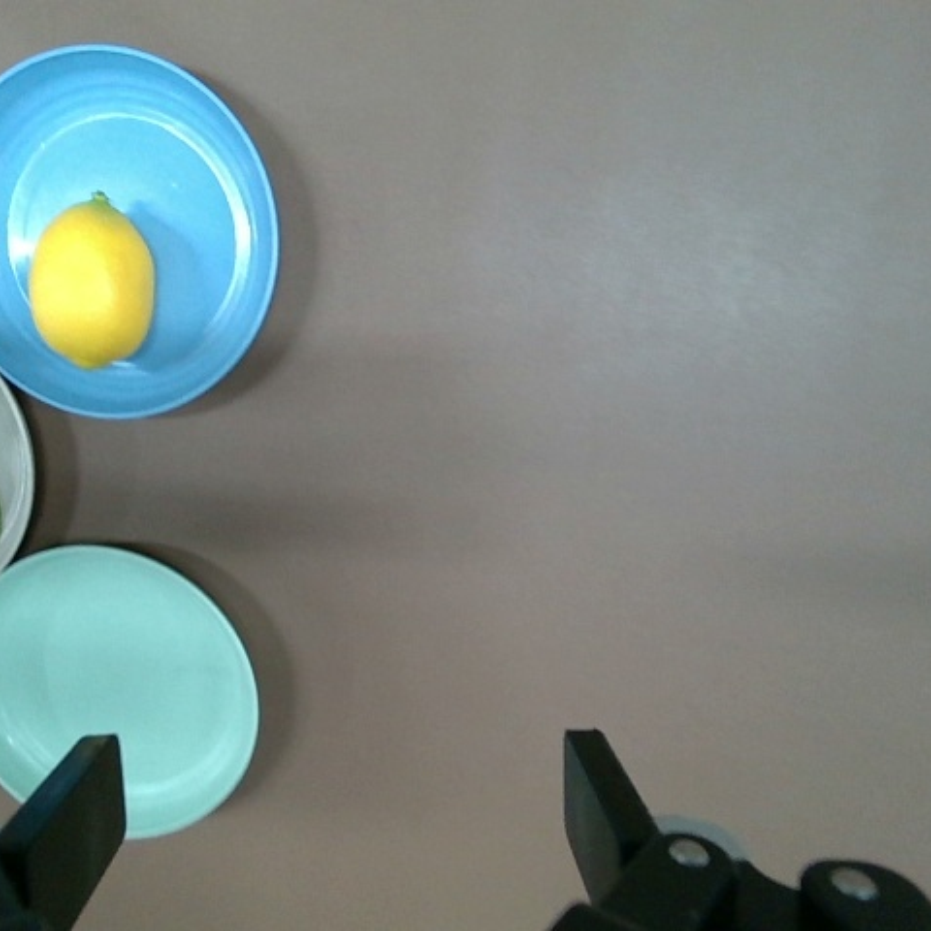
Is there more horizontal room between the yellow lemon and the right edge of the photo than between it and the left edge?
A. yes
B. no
A. yes
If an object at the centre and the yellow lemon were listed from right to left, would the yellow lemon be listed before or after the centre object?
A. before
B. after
B. after
